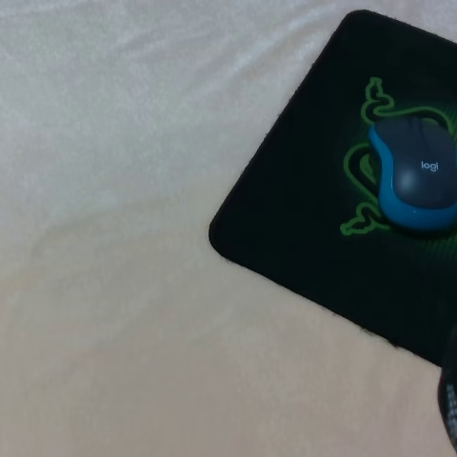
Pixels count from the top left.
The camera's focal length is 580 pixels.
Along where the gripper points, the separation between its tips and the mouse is 0.252 meters.
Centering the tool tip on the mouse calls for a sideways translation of 0.153 meters to the right.
